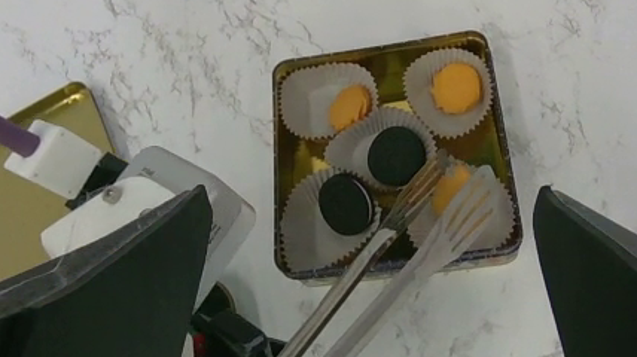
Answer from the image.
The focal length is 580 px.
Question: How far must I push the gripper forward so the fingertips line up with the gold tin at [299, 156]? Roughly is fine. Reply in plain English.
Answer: 8 in from the fingertips.

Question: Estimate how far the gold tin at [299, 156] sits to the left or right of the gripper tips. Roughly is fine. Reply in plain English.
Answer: Around 2 in left.

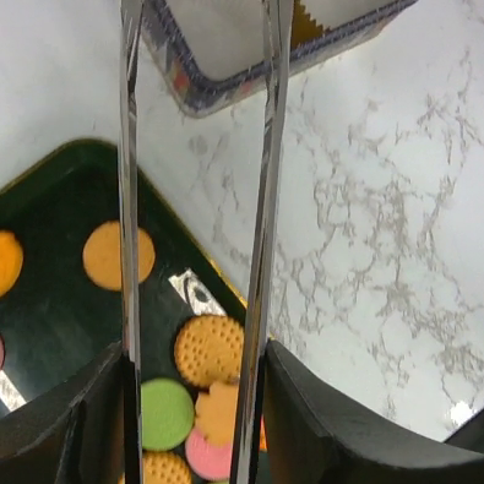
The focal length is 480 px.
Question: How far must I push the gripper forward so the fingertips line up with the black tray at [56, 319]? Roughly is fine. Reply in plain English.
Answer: 4 in from the fingertips.

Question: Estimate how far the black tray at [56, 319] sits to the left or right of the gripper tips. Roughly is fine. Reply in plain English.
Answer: Around 3 in left.

